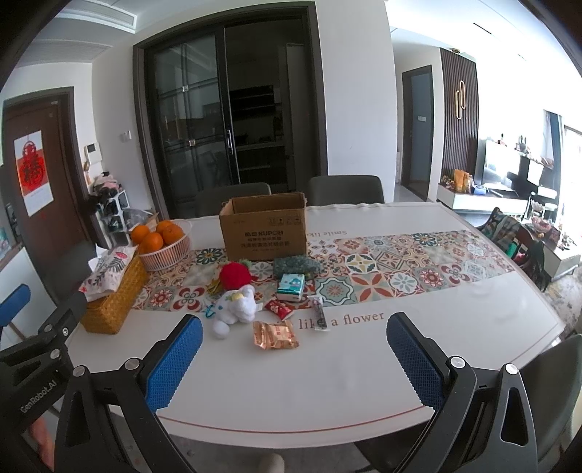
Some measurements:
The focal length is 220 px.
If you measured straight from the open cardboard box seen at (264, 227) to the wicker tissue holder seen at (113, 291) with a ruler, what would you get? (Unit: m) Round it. 0.41 metres
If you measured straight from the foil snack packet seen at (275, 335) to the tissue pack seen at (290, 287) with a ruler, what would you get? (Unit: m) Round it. 0.13 metres
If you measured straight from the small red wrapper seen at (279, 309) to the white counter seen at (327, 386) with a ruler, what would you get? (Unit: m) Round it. 0.19 metres
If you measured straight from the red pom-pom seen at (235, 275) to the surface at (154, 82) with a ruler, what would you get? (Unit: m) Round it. 1.99 metres
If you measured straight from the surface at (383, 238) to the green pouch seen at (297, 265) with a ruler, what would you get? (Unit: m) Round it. 0.33 metres
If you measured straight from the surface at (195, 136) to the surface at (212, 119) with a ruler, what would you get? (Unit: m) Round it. 0.21 metres
